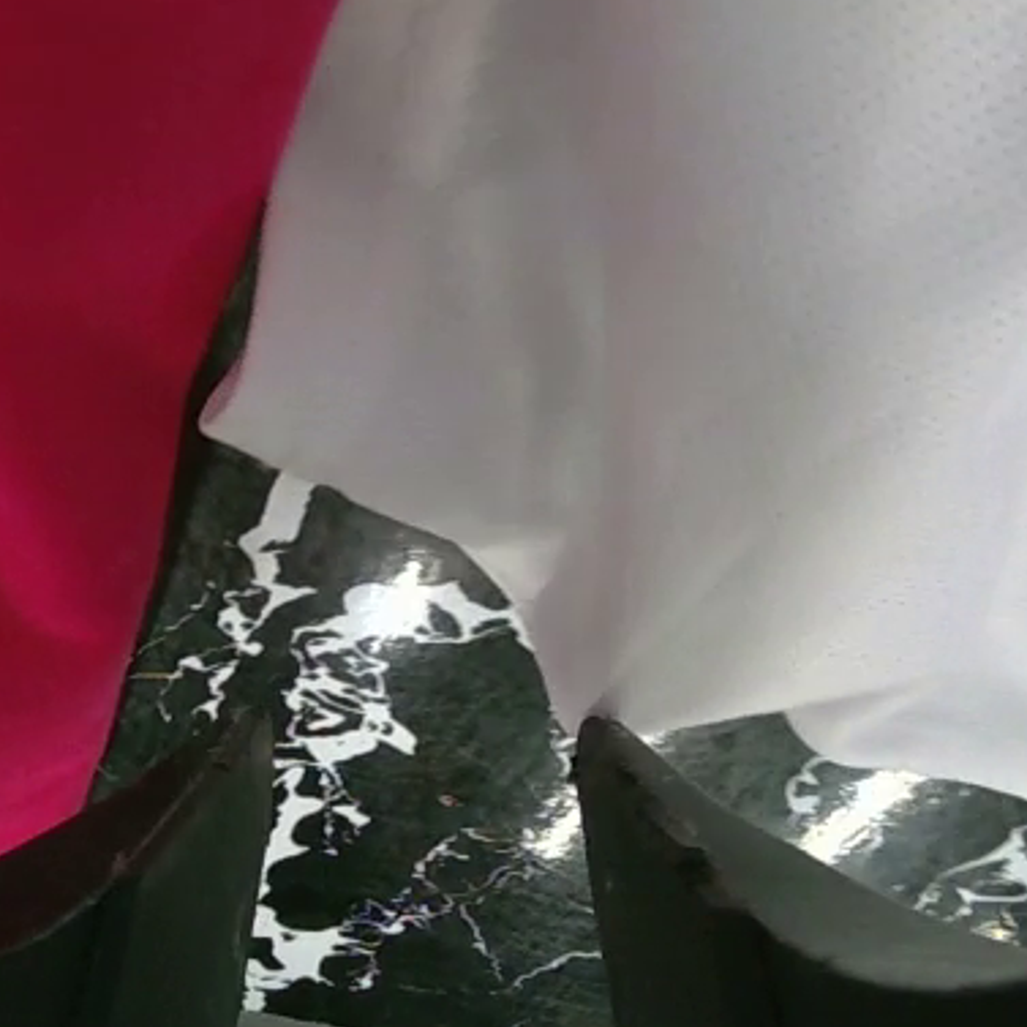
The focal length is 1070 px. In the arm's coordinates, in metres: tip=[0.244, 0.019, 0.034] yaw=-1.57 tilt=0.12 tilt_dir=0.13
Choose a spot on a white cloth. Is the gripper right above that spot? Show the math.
White cloth: pixel (821, 303)
Spot straight below the gripper: (431, 611)
Error right in the image: about 0.046 m
Error up in the image: about 0.056 m
Image right, in the arm's axes = (cos(yaw), sin(yaw)) = (cos(-1.57), sin(-1.57)) = (0.001, -1.000)
Image up, in the arm's axes = (-sin(yaw), cos(yaw)) = (1.000, 0.001)
Move = error right * image right + error up * image up = 0.046 * (0.001, -1.000) + 0.056 * (1.000, 0.001) = (0.056, -0.046) m
Goal = tip + move = (0.244, 0.019) + (0.056, -0.046) = (0.300, -0.027) m
Length of the move = sqrt(0.056^2 + (-0.046)^2) = 0.072 m
Lined up (within 0.02 m)? 0.072 >= 0.02, so no
